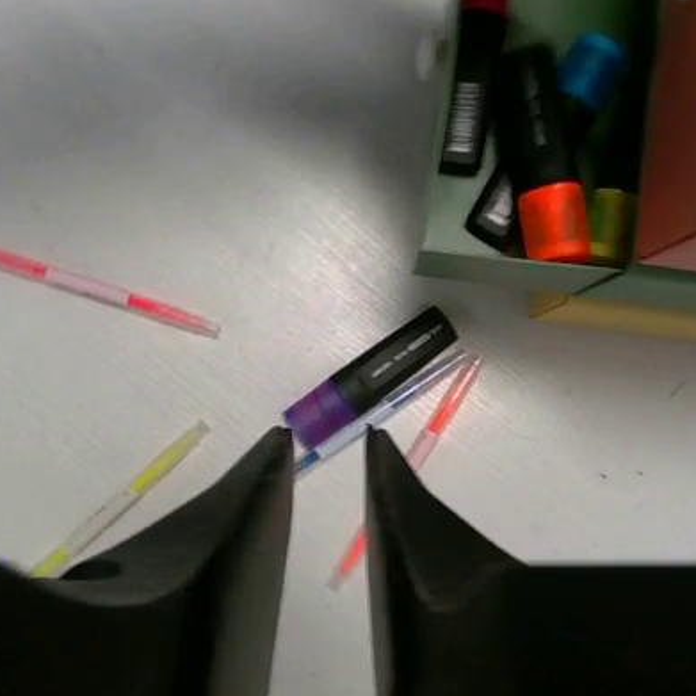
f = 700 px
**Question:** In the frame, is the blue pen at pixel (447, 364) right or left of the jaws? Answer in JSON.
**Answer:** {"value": "right"}

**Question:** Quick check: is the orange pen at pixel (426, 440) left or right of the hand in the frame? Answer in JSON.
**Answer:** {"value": "right"}

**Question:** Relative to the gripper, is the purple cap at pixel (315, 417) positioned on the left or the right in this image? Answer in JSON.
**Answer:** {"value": "left"}

